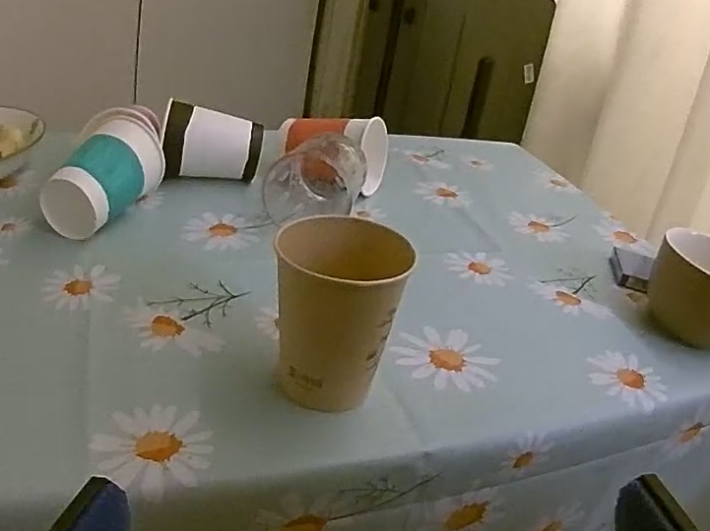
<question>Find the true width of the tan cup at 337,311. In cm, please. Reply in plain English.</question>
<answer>Maybe 5.6 cm.</answer>
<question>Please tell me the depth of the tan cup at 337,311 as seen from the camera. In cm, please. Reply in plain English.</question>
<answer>About 27.9 cm.</answer>
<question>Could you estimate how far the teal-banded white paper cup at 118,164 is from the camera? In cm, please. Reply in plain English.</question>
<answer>Estimated at 42.3 cm.</answer>
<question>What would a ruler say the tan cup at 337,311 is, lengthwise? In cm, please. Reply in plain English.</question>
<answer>Estimated 10.3 cm.</answer>
